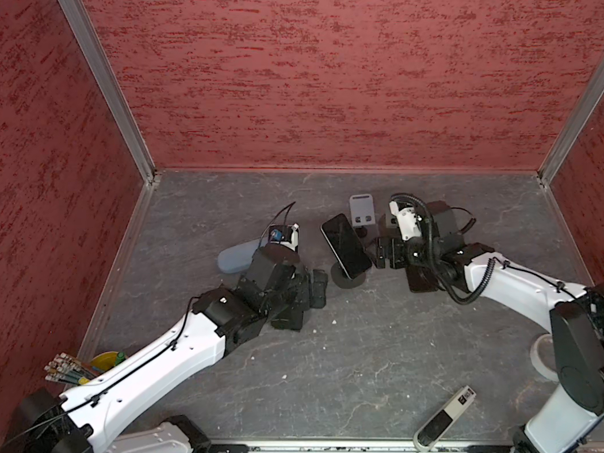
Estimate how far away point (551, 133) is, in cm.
116.4
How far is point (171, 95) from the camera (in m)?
1.068
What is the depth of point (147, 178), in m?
1.260
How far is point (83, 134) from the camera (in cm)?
94.8
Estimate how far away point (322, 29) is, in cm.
91.8
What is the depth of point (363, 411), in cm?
82.1
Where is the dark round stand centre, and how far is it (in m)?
(341, 278), 0.980 m
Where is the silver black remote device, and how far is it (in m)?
(428, 438), 0.741 m
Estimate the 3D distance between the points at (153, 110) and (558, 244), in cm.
111.9
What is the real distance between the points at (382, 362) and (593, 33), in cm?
87.1
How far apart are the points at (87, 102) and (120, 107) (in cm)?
10.4
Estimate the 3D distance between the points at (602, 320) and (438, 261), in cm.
25.1
